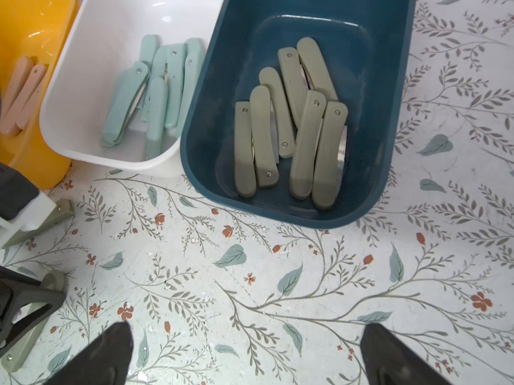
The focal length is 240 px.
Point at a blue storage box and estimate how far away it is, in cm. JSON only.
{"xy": [357, 21], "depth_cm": 26.9}
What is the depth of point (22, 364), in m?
0.256
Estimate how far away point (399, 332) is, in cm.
21.1
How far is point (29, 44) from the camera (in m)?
0.349
